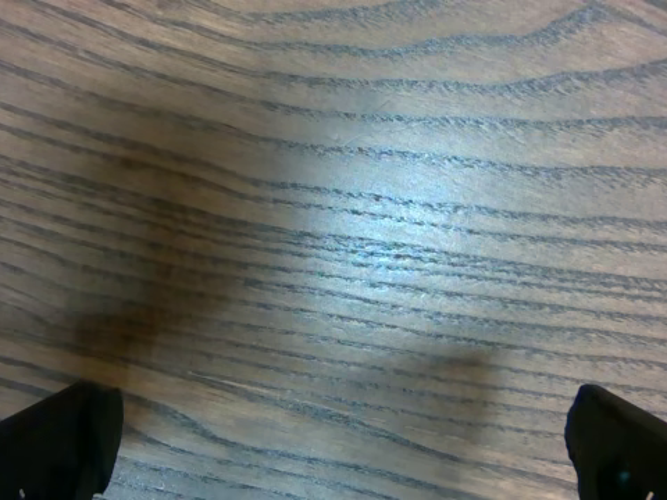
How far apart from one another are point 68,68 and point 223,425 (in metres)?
0.093

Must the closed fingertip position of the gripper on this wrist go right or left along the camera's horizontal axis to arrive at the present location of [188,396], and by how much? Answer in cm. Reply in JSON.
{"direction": "left", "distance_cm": 3.4}

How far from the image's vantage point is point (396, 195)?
0.380 feet

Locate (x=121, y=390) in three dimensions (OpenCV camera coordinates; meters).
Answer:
(-0.052, 0.035, 0.109)

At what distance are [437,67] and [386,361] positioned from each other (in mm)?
77

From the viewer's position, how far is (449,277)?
0.119 metres

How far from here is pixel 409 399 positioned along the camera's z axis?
11.8cm

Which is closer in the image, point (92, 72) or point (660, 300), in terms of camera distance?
point (92, 72)

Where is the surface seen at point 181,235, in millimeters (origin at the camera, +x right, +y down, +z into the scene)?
(-37, -4, 109)

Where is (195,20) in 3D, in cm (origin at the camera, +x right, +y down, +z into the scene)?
(-3.3, -5.4, 10.6)

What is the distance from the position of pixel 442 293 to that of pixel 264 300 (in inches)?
1.81

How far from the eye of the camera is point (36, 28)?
0.101 metres

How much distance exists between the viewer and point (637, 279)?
0.126m

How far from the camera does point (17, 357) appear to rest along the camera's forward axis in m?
0.105

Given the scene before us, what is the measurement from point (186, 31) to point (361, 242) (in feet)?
0.215

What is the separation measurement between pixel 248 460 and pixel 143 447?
26mm

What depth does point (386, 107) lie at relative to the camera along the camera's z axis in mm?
114

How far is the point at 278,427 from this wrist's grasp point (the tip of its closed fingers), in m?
0.025

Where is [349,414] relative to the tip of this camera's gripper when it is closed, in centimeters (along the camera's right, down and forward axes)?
(0.6, 0.9, 2.1)

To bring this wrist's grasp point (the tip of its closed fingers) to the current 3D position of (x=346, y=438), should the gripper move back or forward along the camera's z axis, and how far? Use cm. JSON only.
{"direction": "forward", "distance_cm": 2.1}

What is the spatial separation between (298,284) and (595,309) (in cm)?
8.2

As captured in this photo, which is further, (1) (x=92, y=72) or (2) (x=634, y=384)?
(2) (x=634, y=384)

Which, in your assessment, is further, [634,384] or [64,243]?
[634,384]

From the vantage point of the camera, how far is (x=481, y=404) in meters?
0.121

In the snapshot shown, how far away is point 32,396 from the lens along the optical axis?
106 millimetres
